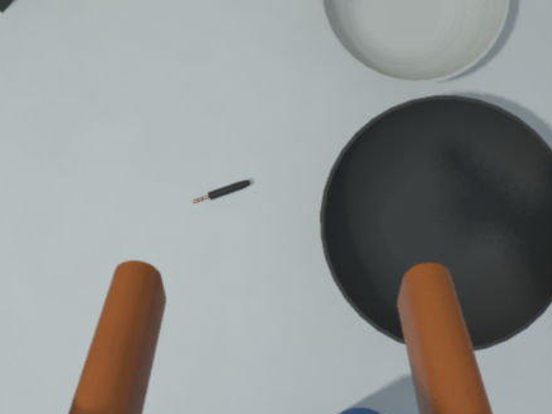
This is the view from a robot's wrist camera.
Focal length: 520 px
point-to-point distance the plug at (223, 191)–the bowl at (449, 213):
18.6 centimeters
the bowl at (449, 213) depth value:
43.0 centimeters
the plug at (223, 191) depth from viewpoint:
42.8 centimeters
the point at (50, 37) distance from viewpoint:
44.2 centimeters
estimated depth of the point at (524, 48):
44.2 centimeters
